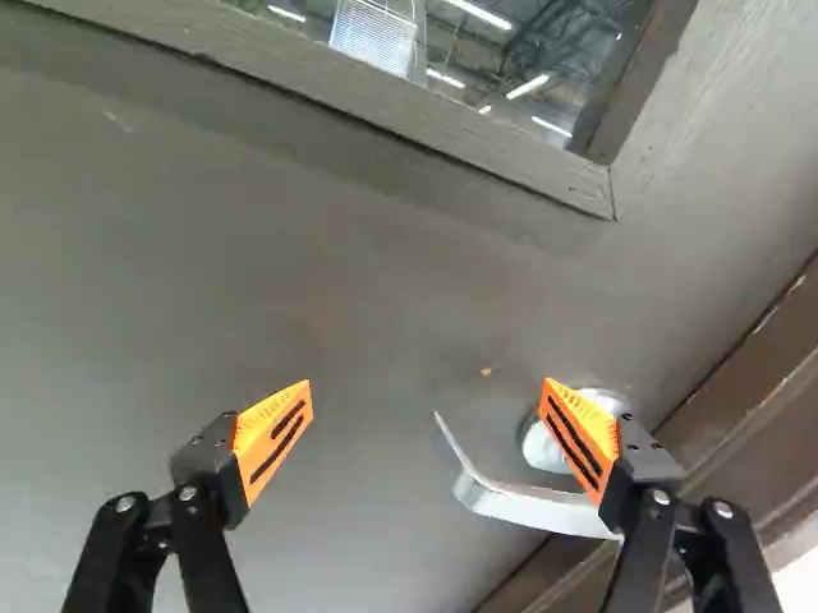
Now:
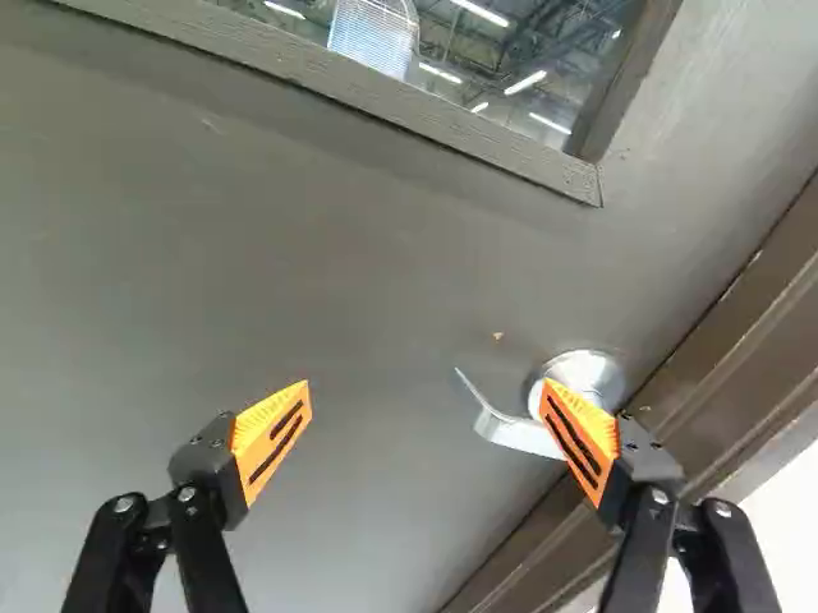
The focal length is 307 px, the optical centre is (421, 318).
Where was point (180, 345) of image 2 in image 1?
[109, 377]
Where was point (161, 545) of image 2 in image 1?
on the gripper
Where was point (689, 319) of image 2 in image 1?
[715, 354]
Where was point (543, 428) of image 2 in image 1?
[539, 495]
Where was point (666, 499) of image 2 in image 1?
on the gripper
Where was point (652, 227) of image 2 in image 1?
[675, 246]
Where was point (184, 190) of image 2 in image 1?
[96, 196]
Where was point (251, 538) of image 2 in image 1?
hidden
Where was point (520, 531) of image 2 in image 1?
[514, 581]
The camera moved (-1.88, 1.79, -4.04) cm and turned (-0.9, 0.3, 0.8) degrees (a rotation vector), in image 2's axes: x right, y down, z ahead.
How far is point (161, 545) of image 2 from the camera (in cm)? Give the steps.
Same point in image 1: it moves with the camera, so can't triangulate
Depth ≈ 10.3 cm
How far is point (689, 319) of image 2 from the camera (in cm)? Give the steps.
Same point in image 1: (715, 354)
Lens distortion: small
With the camera's turn undone = (715, 354) rotated by (0.9, -0.3, -0.8) degrees = (712, 345)
Disparity in y = 345 - 319 = 26 px
Pixels from centre = 345 - 318 = 27 px
Depth = (focal length × move down - pixels from centre × move ahead) / disparity = (307 × 1.79 - 27 × (-4.04)) / 26 = (549.53 - (-109.08)) / 26 = 658.61 / 26 = 25.3 cm
